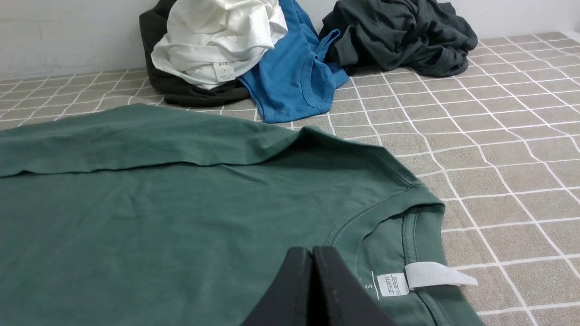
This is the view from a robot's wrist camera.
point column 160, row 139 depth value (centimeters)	46.8
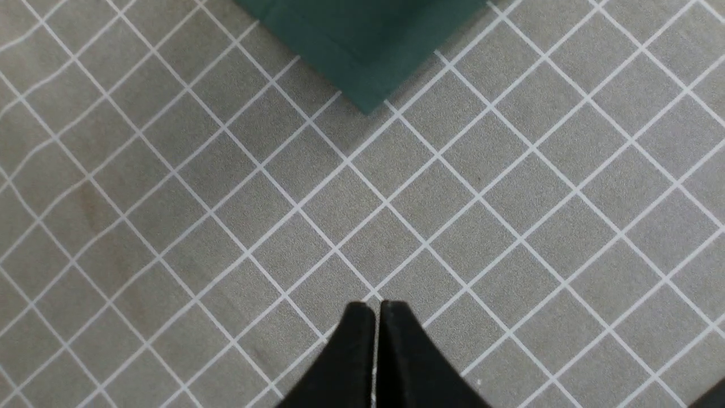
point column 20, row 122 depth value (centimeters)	37.6
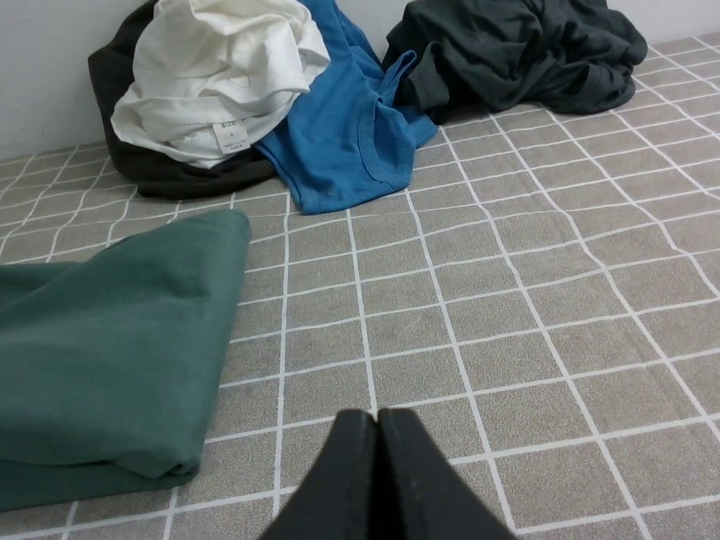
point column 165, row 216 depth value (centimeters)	56.9
